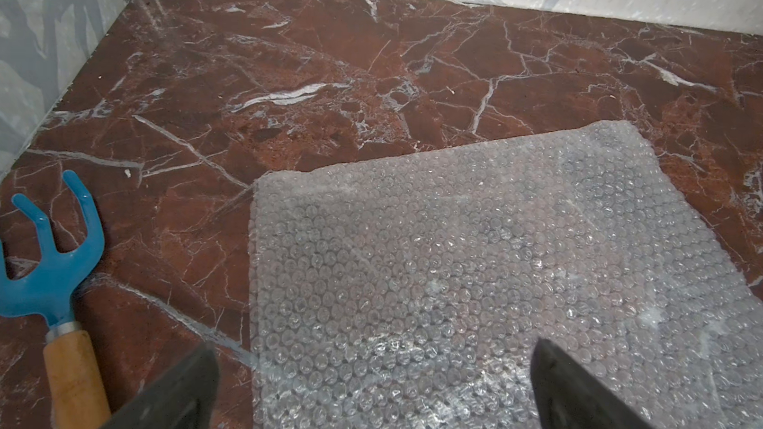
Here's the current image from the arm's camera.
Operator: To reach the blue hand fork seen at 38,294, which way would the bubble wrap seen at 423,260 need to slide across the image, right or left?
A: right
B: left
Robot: B
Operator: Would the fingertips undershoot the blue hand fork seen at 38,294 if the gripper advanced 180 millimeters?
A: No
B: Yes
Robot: A
